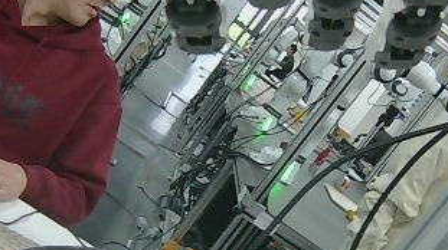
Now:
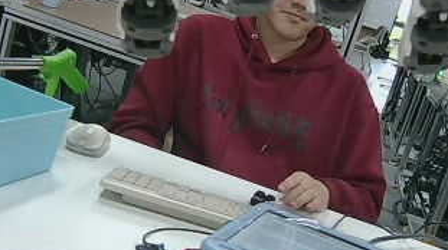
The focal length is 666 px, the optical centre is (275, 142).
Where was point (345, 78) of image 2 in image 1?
[96, 67]
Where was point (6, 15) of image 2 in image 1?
out of view
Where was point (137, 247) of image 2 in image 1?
out of view
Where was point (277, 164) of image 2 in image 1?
out of view
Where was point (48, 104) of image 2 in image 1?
out of view
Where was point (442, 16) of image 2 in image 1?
moved
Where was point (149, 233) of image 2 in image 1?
out of view
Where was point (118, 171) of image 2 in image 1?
out of view
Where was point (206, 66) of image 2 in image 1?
out of view
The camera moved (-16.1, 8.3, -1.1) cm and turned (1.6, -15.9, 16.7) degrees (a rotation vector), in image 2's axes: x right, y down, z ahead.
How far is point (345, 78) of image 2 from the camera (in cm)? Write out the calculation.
In image 1: (96, 67)
Lens distortion: small
Corrected for the turn = (96, 67) rotated by (-1.6, 15.9, -16.7) degrees = (272, 114)
Parallax in x = 272 - 345 = -73 px
Pixels from centre = 272 - 275 = -3 px
Depth = (focal length * move right - pixels from centre * move ahead) / parallax = (666 * (-16.1) - (-3) * (-1.1)) / (-73) = (-10722.6 - 3.3) / (-73) = -10725.9 / (-73) = 146.9 cm
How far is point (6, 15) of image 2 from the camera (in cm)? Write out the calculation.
In image 1: out of view, so can't triangulate
Depth by eye ~ 229.3 cm
